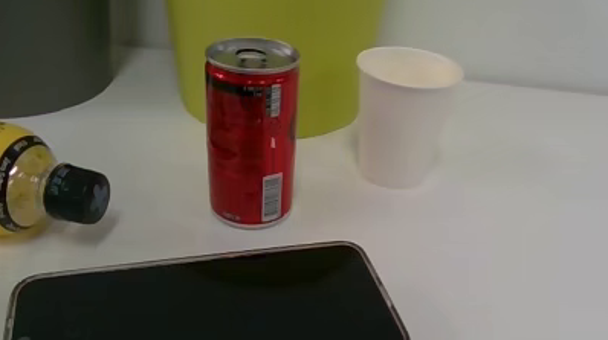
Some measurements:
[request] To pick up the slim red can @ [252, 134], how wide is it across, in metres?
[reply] 0.050 m
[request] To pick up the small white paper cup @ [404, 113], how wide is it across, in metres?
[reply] 0.063 m
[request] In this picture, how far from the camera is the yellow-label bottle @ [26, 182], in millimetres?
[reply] 318 mm
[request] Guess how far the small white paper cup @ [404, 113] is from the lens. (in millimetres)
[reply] 386 mm
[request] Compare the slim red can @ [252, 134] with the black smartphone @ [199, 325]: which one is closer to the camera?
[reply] the black smartphone
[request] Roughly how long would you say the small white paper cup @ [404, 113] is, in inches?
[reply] 3.9 in
